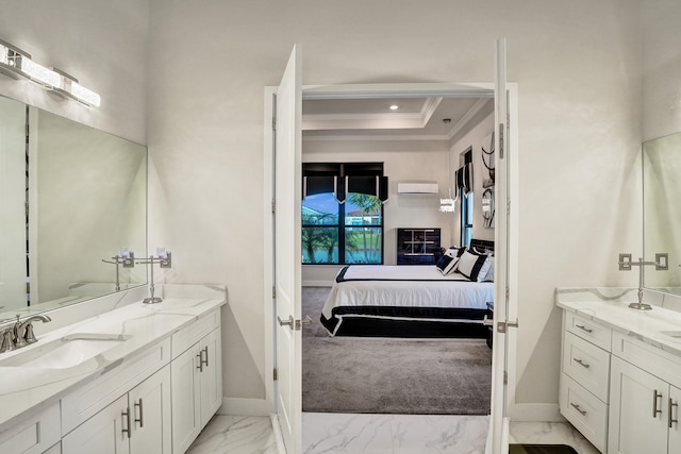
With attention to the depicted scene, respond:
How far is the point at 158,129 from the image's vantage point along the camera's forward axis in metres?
2.55

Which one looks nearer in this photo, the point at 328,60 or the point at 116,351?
the point at 116,351

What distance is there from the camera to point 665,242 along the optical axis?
2.25 meters

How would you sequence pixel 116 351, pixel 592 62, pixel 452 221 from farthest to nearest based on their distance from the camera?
pixel 452 221
pixel 592 62
pixel 116 351

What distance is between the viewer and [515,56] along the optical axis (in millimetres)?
2424

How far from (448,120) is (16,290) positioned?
6.03 m

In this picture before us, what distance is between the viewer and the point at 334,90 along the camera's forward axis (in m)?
2.45

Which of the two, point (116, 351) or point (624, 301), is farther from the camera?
point (624, 301)

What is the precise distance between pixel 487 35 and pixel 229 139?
1940 mm

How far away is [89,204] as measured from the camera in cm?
209

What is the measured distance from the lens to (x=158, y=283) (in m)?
2.58

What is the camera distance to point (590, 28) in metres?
2.41

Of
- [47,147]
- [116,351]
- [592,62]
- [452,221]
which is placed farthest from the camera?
[452,221]

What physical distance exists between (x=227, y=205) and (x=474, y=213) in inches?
173

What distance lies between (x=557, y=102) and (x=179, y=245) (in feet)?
9.32

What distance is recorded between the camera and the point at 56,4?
185 centimetres

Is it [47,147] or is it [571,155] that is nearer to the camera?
[47,147]

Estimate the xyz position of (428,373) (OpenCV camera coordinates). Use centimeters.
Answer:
(81, 136, 327)

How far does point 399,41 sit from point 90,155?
6.92ft

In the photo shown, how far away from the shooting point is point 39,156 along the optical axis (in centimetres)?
175

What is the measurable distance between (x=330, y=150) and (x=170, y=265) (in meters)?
5.26

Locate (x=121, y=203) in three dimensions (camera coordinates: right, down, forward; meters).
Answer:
(-1.45, -0.15, 2.33)

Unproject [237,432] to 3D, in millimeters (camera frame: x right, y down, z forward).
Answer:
(-684, 1368, 2348)
